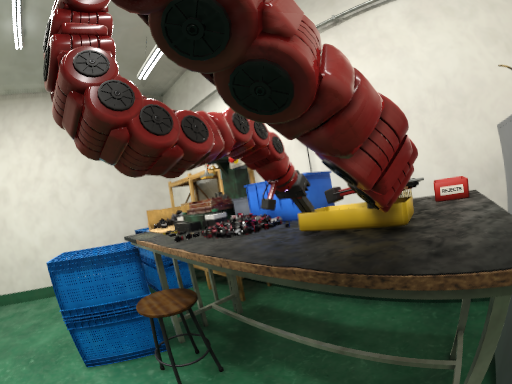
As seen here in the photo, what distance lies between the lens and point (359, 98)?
0.472 ft

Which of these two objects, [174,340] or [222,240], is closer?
[222,240]

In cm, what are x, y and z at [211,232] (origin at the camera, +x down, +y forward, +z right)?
(13.2, 73.2, -14.5)

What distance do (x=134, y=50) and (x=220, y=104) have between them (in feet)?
4.10

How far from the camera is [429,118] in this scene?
1006 millimetres

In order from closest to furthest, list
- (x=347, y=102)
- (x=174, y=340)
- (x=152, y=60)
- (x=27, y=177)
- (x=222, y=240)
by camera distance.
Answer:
1. (x=347, y=102)
2. (x=222, y=240)
3. (x=174, y=340)
4. (x=152, y=60)
5. (x=27, y=177)

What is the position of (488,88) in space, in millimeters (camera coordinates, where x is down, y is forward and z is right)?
(-571, 699, 1283)

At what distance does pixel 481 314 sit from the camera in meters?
0.69

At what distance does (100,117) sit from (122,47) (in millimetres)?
2629

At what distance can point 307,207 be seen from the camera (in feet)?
1.84

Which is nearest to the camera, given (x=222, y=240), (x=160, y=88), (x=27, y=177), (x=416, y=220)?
(x=416, y=220)

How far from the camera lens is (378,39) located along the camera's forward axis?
111.5 centimetres

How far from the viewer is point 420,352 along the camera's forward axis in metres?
0.69

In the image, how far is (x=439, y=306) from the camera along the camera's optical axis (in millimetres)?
967

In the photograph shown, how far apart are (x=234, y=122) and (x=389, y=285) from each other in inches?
12.76

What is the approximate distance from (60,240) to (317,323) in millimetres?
2949

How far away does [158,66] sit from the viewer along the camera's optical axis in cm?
247.9

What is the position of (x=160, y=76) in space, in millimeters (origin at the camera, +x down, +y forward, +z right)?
(-1610, 2731, -1331)

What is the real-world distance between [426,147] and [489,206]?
2.926 feet

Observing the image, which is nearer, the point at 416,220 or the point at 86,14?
the point at 86,14

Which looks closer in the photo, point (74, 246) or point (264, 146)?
point (264, 146)

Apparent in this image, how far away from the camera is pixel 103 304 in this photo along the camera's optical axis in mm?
959

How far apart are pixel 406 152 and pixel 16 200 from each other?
3.41m
